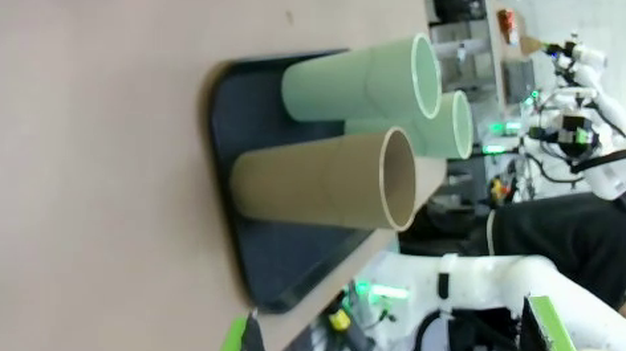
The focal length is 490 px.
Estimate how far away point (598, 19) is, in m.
4.348
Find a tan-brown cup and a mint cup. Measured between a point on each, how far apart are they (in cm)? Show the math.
Tan-brown cup: at (350, 180), depth: about 37.7 cm
Mint cup: at (389, 81), depth: about 46.4 cm
Offset across the image: about 9.6 cm
Depth offset = 46.4 - 37.7 = 8.7 cm
Straight-line distance = sqrt(offset across the image^2 + depth offset^2) = sqrt(9.6^2 + 8.7^2) = 13.0 cm
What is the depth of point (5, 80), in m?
0.249
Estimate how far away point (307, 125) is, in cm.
57.5
